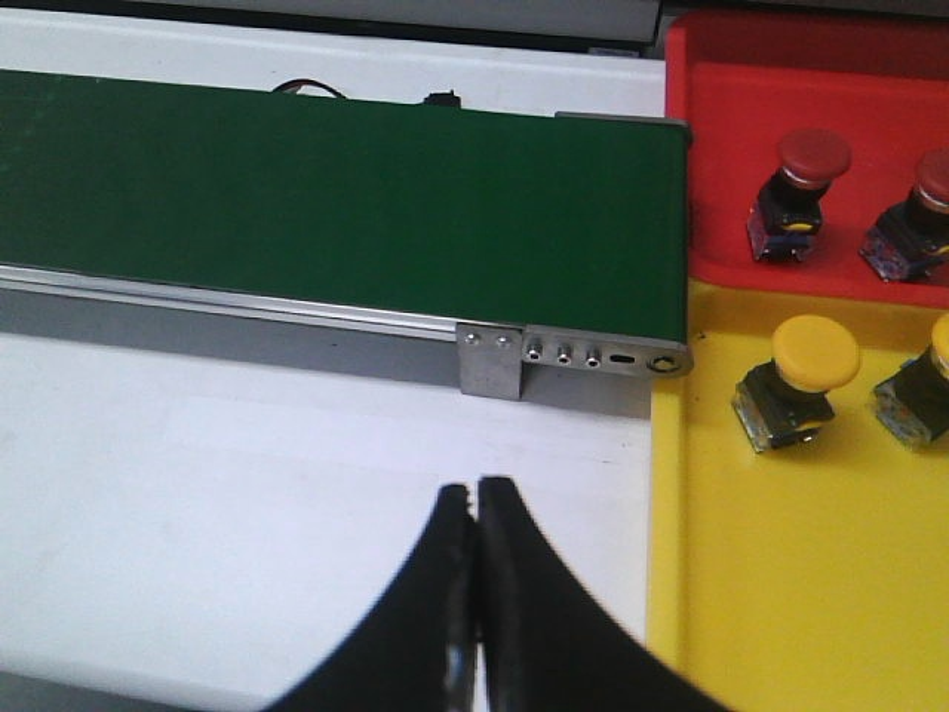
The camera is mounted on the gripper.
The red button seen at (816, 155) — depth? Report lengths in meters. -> 0.390
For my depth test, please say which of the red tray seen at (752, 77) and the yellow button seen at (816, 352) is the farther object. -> red tray
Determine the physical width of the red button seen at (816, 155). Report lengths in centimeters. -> 3.6
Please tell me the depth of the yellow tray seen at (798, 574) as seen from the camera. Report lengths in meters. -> 0.346
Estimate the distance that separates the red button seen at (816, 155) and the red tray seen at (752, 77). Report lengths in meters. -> 0.179
